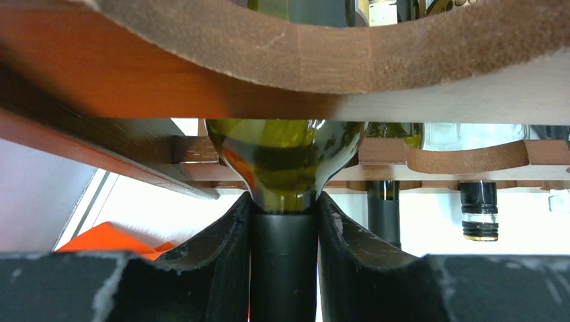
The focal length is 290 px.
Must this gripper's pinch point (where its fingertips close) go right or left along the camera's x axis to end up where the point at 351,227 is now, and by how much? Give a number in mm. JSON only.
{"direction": "right", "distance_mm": 22}

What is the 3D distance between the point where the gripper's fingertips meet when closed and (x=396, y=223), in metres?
0.148

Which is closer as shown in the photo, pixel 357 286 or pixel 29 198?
pixel 357 286

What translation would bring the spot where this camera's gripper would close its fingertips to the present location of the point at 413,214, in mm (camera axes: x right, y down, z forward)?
(130, 36, 152)

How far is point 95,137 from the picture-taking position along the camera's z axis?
7.6cm

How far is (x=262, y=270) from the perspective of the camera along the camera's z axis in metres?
0.110

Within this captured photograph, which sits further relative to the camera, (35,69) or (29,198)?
(29,198)

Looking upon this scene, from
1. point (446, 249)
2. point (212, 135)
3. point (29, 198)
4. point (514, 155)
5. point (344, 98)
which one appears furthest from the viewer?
point (446, 249)

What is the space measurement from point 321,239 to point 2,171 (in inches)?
9.51

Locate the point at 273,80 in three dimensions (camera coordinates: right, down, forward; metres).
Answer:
(-0.003, -0.016, 0.055)

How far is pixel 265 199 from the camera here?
10.9cm

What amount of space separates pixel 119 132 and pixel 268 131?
0.046 metres

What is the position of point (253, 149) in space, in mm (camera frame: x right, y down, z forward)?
(-12, -4, 95)

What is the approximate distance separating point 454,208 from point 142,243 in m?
0.307

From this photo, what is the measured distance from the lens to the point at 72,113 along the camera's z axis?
6.5 centimetres

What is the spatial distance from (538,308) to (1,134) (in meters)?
0.095

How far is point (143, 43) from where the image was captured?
0.042 m

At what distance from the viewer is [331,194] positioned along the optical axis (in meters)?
0.298

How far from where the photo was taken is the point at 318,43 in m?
0.060

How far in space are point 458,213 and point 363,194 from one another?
10.5 centimetres

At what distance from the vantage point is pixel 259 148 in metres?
0.094

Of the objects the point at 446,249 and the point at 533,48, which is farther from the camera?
the point at 446,249

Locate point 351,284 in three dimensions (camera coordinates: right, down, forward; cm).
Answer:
(1.4, 2.8, 6.7)

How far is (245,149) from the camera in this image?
0.315ft

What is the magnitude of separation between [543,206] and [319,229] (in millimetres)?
331

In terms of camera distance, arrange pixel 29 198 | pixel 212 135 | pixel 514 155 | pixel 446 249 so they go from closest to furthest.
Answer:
pixel 212 135
pixel 514 155
pixel 29 198
pixel 446 249

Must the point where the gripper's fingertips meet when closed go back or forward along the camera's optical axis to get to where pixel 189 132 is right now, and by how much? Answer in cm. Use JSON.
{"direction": "forward", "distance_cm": 15.4}
